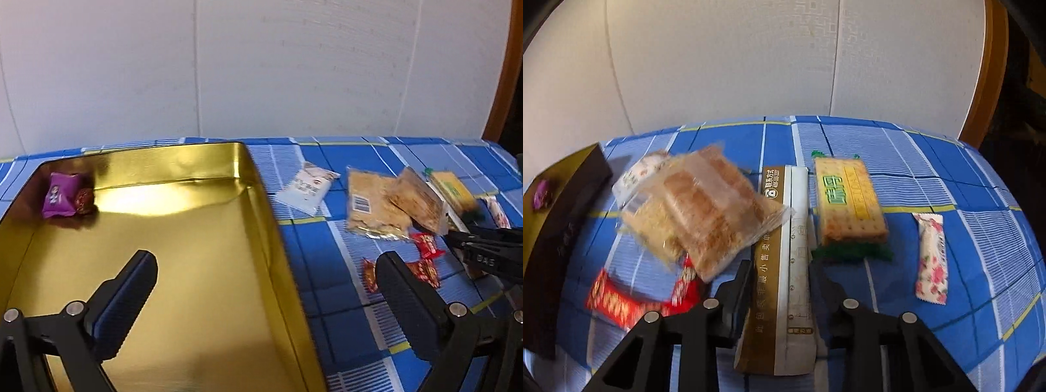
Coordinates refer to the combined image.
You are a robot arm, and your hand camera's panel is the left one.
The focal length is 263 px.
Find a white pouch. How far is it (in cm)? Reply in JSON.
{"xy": [306, 188], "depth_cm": 30.0}
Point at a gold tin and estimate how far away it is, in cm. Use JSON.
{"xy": [198, 158], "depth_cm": 30.3}
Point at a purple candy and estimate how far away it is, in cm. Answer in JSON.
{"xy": [59, 201], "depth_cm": 22.9}
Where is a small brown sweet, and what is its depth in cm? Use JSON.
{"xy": [85, 201], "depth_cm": 24.6}
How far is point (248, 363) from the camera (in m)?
0.15
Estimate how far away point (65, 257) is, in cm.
20.3
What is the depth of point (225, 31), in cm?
34.8
